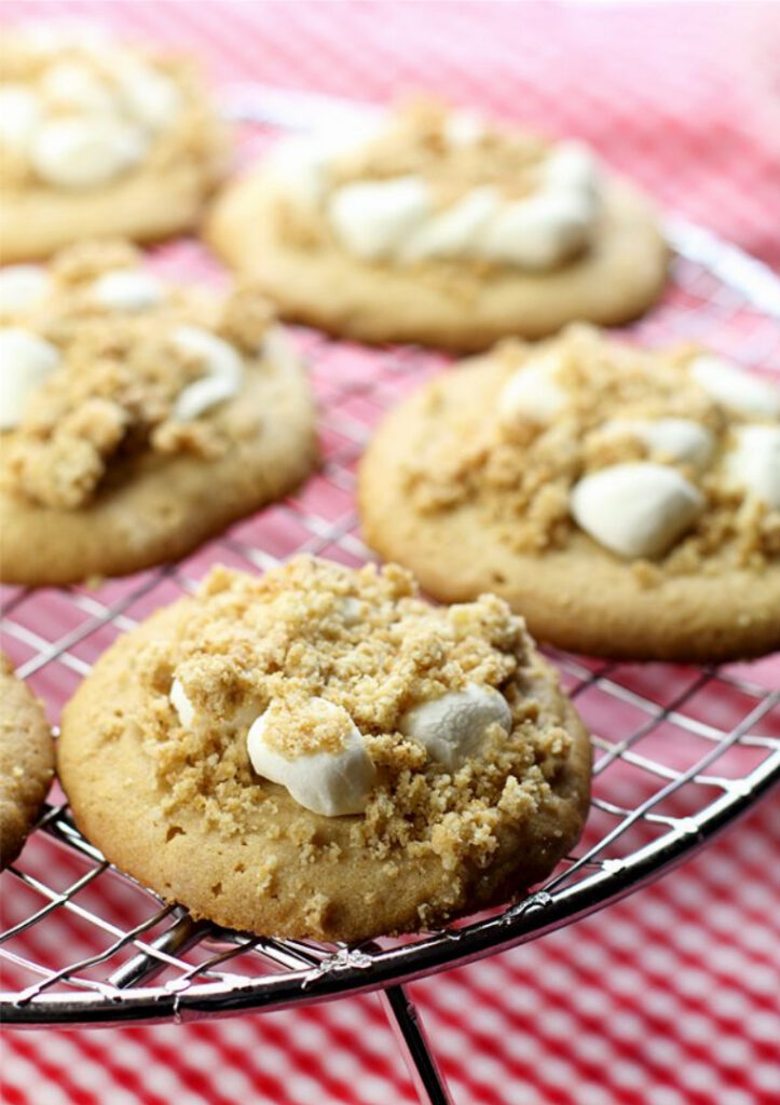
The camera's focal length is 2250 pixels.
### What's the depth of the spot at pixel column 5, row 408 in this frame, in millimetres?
367 millimetres.

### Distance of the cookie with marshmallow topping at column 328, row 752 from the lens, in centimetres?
30.1 centimetres.

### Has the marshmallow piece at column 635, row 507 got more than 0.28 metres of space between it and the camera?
Yes.

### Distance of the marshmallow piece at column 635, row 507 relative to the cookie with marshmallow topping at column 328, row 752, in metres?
0.080 metres.

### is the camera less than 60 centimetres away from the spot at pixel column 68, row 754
Yes.

